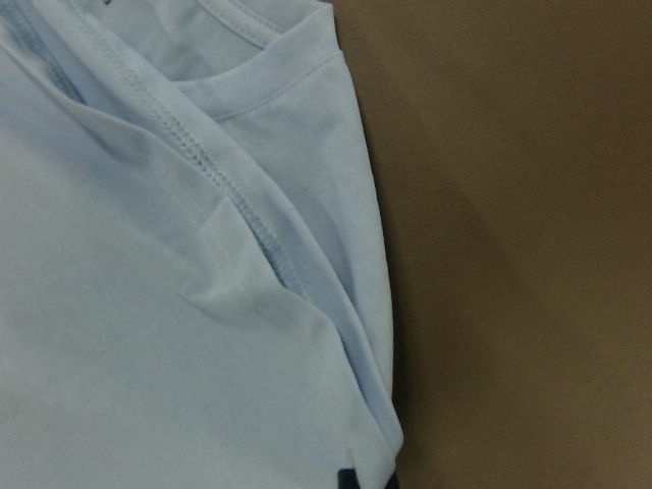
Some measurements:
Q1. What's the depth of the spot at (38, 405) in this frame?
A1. around 0.206 m

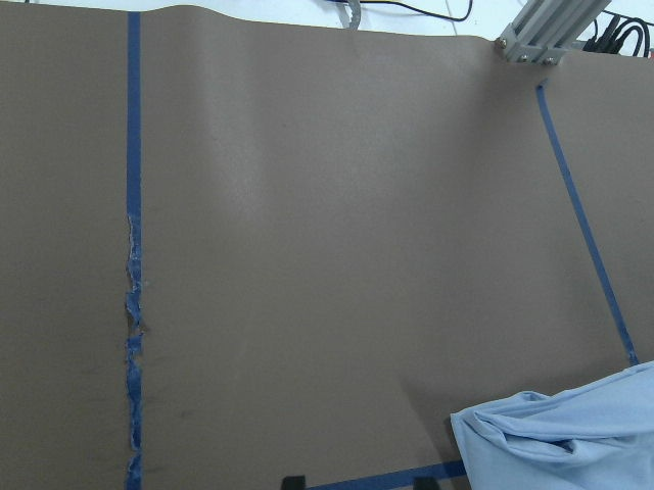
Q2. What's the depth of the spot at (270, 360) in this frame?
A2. around 0.331 m

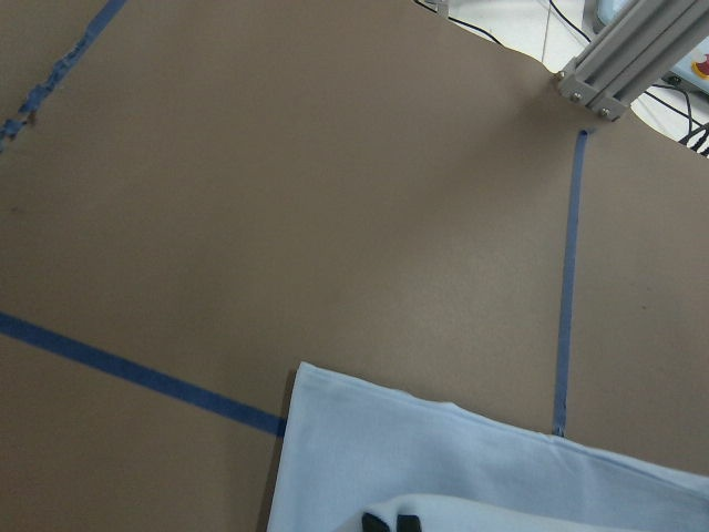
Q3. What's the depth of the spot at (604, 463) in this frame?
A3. around 0.354 m

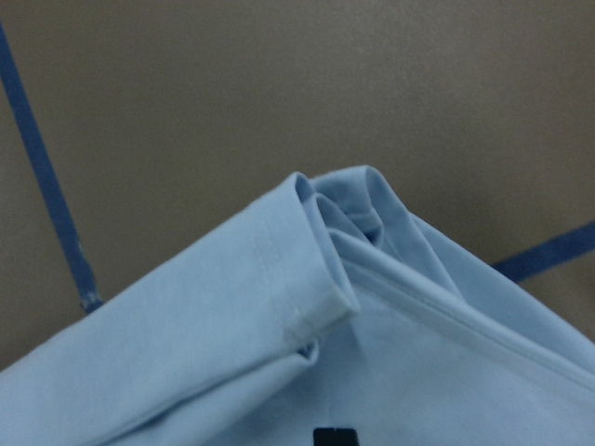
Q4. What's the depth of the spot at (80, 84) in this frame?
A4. around 0.201 m

